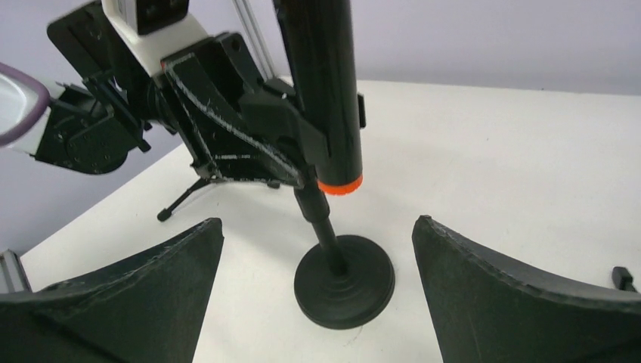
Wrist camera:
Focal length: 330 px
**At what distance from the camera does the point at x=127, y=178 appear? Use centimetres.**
75.5 cm

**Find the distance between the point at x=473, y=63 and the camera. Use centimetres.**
59.0 cm

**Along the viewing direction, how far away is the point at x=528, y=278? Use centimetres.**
7.8 cm

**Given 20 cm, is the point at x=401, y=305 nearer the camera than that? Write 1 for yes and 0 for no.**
0

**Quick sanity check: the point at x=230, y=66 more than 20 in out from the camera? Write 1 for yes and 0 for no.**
0

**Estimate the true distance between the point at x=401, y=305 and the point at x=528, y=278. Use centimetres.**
26.3 cm

